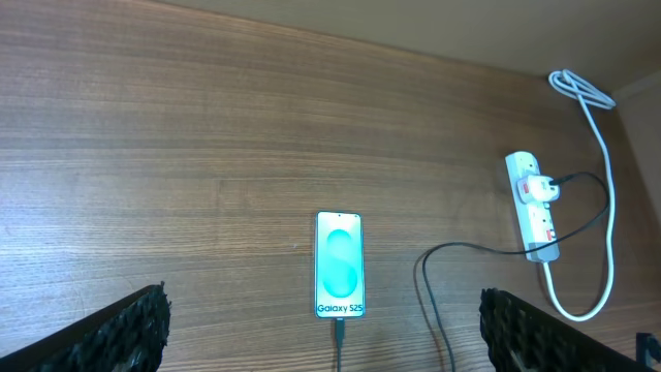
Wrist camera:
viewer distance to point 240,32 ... 0.54 m
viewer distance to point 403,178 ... 0.56 m
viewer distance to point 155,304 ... 0.09 m
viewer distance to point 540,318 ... 0.07 m
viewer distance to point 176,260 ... 0.41 m
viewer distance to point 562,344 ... 0.07 m
